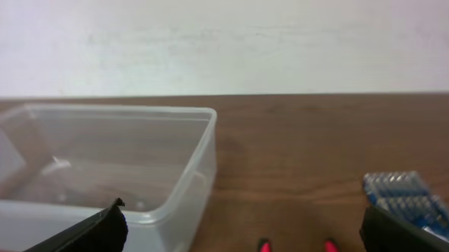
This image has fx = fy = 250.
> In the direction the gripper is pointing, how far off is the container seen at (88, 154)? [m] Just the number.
0.274
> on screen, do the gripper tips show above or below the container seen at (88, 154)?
below
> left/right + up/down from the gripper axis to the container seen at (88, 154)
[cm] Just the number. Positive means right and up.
(-24.9, -12.1)
